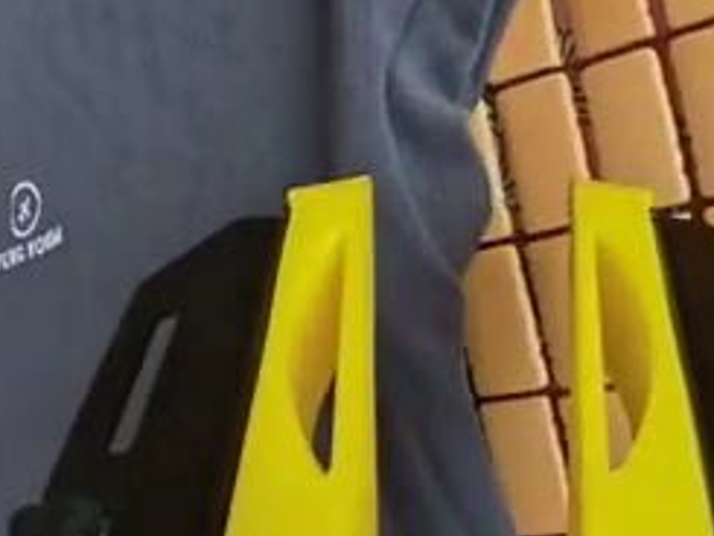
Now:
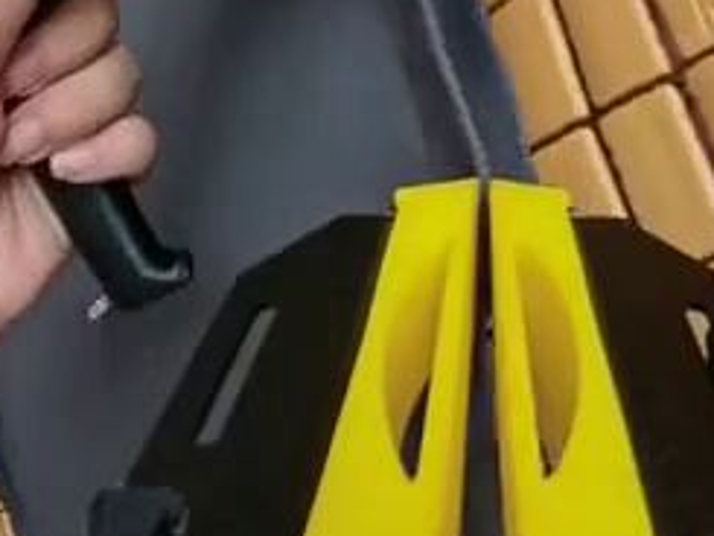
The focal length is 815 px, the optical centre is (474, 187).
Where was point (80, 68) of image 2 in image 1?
moved
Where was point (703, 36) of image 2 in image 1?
out of view
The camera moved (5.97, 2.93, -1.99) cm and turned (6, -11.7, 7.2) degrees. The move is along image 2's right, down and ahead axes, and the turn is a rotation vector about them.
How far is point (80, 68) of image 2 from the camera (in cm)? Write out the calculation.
Same point in image 1: it moved, so can't triangulate
Depth ≈ 19.4 cm
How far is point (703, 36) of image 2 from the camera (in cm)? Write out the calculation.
Same point in image 1: out of view, so can't triangulate
Depth ≈ 16.9 cm
